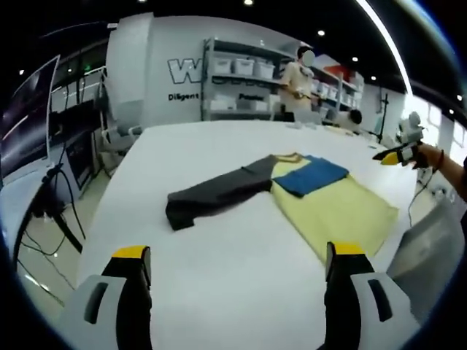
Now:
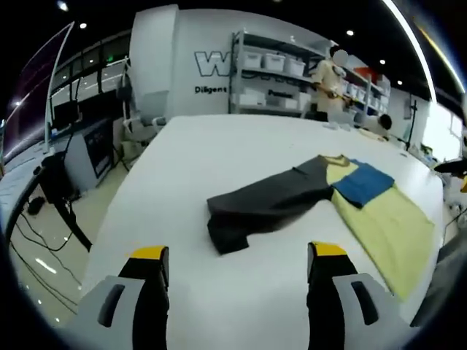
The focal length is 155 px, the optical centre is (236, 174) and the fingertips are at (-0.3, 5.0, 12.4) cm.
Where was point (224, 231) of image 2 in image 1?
[176, 215]
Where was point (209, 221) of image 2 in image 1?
[166, 209]
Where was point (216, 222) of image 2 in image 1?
[171, 209]
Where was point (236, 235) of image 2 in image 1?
[185, 218]
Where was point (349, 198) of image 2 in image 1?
[289, 189]
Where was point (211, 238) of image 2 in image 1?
[169, 221]
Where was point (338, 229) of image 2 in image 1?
[272, 214]
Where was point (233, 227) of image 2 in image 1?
[183, 212]
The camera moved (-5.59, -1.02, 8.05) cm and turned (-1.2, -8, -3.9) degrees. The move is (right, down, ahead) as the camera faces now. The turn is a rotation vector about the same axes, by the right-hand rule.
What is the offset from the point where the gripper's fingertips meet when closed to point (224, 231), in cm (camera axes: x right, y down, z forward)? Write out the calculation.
Match in image 1: (176, 215)
Lens distortion: too large to triangulate
Depth ≈ 17.2 cm
Right of the camera ≈ -1.5 cm
Down from the camera ≈ 6.6 cm
From the fingertips = (right, down, depth) - fingertips = (-1.5, 6.6, 17.2) - (-0.3, 5.0, 12.4) = (-1.2, 1.6, 4.8) cm
Is that point where the fingertips would close? no
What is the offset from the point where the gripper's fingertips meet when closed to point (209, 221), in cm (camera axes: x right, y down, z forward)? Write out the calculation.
Match in image 1: (166, 209)
Lens distortion: small
Corrected for the turn = (166, 209) rotated by (1.2, 8, 3.9) degrees = (189, 200)
Disparity in y = 200 - 221 = -21 px
Pixels from centre = 200 - 174 = 26 px
Depth = (focal length · move down - pixels from centre · move ahead) / disparity = (155 · (-1.02) - 26 · 8.05) / (-21) = (-158.1 - 209.3) / (-21) = -367.4 / (-21) = 17.5 cm
Right of the camera ≈ -3.2 cm
Down from the camera ≈ 5.5 cm
From the fingertips = (right, down, depth) - fingertips = (-3.2, 5.5, 17.5) - (-0.3, 5.0, 12.4) = (-2.9, 0.5, 5.1) cm
Is that point where the fingertips would close? no
